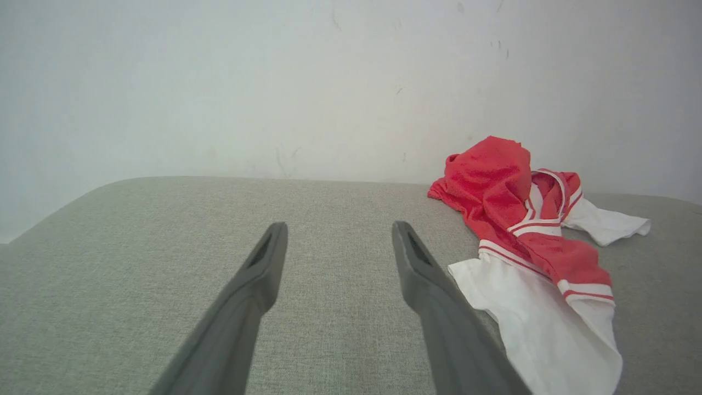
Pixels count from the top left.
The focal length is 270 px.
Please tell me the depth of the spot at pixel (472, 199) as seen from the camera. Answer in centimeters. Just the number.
32.8
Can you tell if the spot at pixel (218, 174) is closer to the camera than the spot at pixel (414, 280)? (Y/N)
N
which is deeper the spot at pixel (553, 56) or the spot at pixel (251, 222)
spot at pixel (553, 56)
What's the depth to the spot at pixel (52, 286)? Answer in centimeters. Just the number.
23.0
